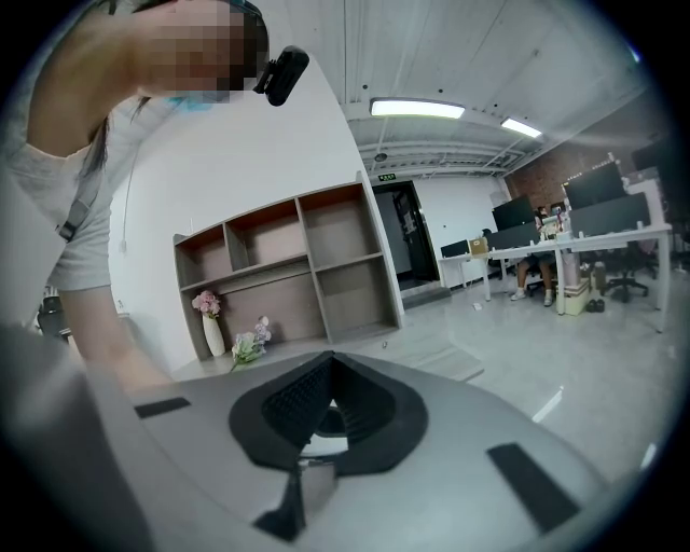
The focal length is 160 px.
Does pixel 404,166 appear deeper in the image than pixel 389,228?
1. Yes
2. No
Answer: 2
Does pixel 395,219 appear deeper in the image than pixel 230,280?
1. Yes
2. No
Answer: 1
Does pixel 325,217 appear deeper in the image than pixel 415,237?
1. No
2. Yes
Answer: 1
